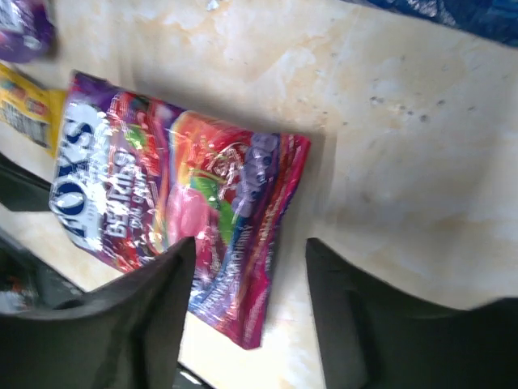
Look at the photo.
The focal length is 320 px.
Quick one: lateral offset from the jaws to the yellow packet? Something like 7.7 inches to the left.
How close are the fingertips to the chip bag at x=154, y=173, distance-wise? 2.7 inches from the fingertips.
Is the yellow packet beyond where the jaws end up after a 3 inches advance along their pointing direction? yes
